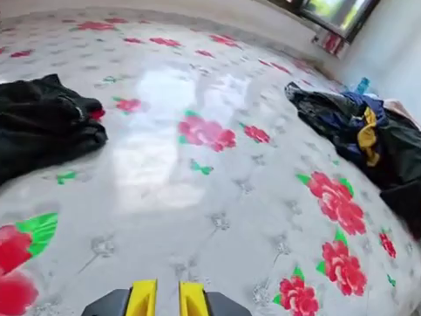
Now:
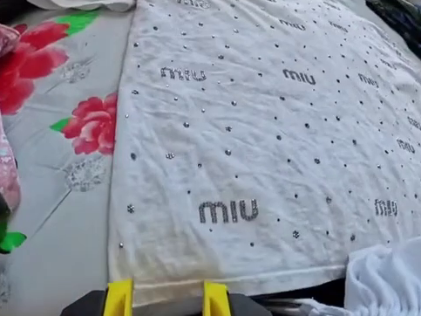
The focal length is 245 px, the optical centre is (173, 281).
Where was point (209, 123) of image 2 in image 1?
out of view
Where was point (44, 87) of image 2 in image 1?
out of view
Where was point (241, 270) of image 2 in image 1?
out of view
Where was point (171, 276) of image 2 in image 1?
out of view
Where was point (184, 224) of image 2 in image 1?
out of view
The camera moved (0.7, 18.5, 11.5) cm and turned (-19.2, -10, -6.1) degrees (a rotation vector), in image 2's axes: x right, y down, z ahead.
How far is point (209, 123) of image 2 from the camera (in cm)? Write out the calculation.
In image 1: out of view, so can't triangulate
Depth ≈ 23.8 cm
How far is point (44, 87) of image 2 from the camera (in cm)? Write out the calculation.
In image 1: out of view, so can't triangulate
Depth ≈ 22.8 cm
